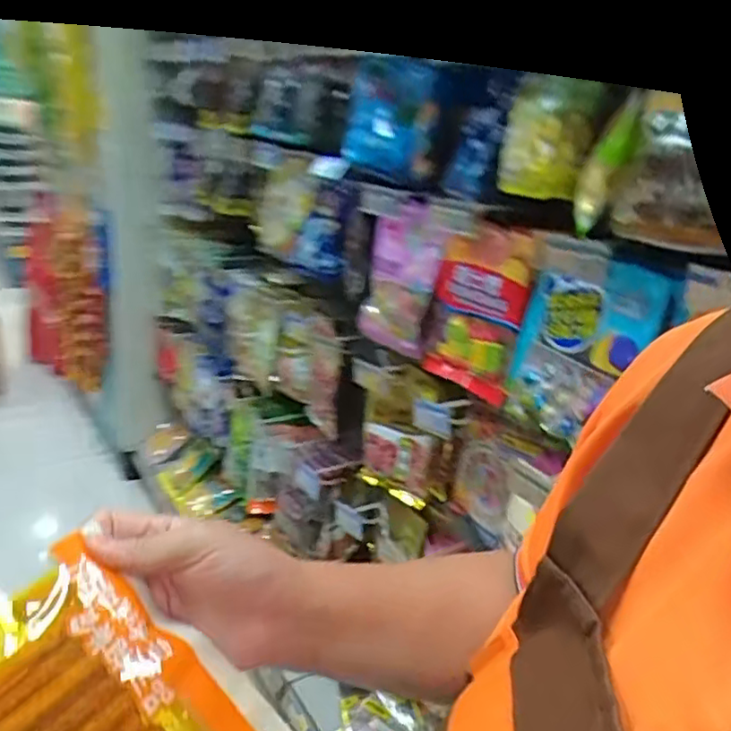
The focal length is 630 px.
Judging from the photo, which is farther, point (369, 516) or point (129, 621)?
point (369, 516)

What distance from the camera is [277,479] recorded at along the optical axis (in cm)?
158.4

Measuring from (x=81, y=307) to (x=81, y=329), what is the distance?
107 mm

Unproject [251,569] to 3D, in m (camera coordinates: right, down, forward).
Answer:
(-0.063, 0.113, 0.345)

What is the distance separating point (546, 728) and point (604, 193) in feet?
2.04

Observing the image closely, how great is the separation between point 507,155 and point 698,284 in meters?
0.32

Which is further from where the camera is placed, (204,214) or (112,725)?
(204,214)

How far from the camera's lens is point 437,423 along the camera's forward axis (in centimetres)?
93.2

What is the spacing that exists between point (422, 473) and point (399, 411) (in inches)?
4.57

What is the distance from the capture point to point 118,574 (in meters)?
0.34

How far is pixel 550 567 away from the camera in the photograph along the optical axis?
26.5 centimetres

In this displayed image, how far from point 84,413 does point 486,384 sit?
210.2cm

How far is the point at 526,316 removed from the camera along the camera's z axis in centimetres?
84.2

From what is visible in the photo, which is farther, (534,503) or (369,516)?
(369,516)

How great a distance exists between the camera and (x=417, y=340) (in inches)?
40.46

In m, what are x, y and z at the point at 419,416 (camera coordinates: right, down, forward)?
(0.081, 0.075, 0.931)

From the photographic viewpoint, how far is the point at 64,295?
2.46 meters

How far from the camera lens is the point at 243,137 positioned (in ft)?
4.50

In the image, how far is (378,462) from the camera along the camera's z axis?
3.794 feet

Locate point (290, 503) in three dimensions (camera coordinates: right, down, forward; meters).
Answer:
(-0.167, 0.307, 1.395)

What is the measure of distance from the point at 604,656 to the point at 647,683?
0.083 ft

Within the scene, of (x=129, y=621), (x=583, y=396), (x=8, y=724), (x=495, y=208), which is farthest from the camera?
(x=495, y=208)

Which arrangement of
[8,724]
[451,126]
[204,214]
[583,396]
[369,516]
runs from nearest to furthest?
[8,724] → [583,396] → [451,126] → [369,516] → [204,214]
